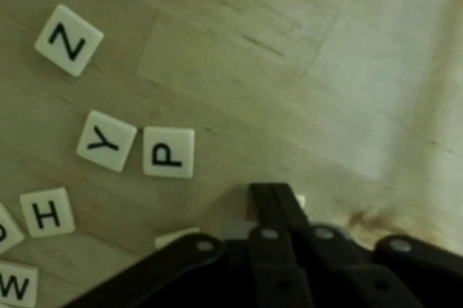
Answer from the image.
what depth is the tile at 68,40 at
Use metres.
0.164
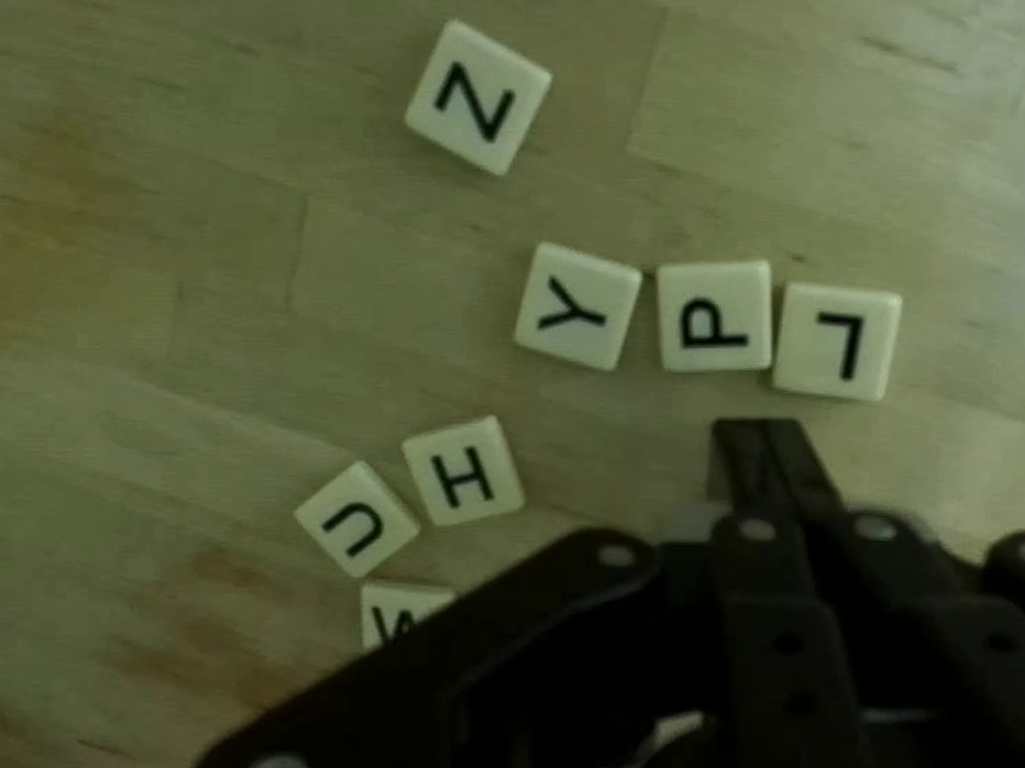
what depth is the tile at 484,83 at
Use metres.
0.163
